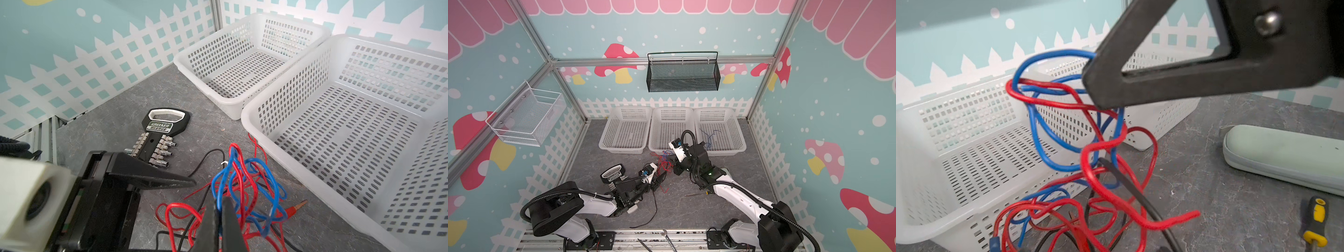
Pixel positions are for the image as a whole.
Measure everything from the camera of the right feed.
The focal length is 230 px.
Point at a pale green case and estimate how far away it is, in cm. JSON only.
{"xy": [1317, 163], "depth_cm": 27.8}
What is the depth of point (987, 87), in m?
0.485
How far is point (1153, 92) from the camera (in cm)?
8.8
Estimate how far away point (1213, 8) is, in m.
0.096
